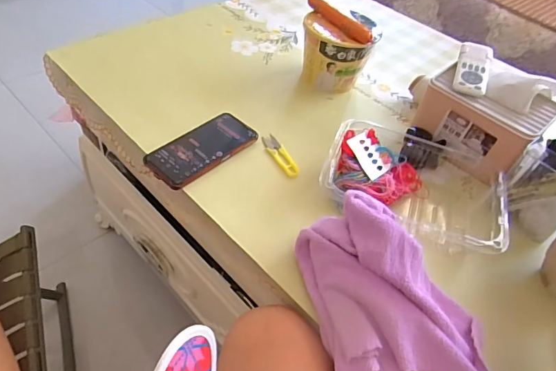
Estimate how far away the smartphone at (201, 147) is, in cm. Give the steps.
Edges: (155, 176), (247, 125)
Real size parallel to the image plane: about 15.5 cm
Size in the image = sqrt((247 - 155)^2 + (176 - 125)^2) = 105 px
Focal length: about 420 px
Depth = focal length * real size / size in the image = 420 * 15.5 / 105 = 62.0 cm
